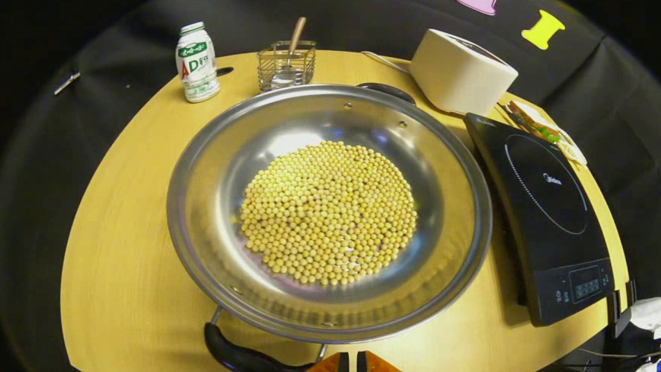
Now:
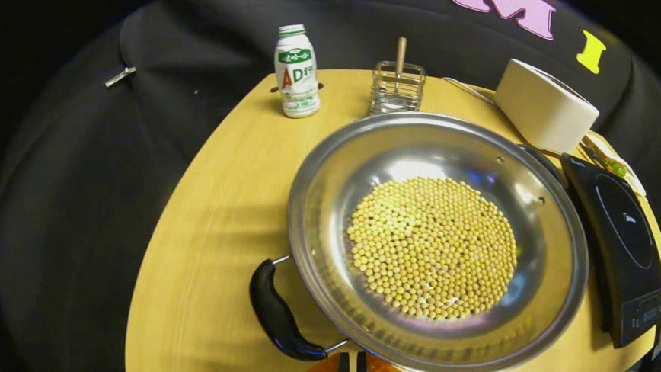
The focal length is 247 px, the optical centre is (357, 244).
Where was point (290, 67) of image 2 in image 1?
[186, 60]
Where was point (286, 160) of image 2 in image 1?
[176, 143]
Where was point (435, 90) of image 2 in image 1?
[343, 63]
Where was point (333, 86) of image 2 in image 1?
[240, 69]
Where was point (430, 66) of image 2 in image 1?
[350, 42]
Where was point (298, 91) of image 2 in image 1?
[195, 79]
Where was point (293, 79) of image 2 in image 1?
[189, 69]
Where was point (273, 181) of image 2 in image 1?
[162, 163]
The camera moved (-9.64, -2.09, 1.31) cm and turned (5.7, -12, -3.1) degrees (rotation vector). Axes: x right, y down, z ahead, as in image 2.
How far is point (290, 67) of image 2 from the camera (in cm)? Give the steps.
In image 1: (186, 60)
Lens distortion: too large to triangulate
Depth by eye ~ 25.0 cm
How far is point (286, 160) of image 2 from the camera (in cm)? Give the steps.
In image 1: (176, 143)
Lens distortion: too large to triangulate
Depth by eye ~ 29.9 cm
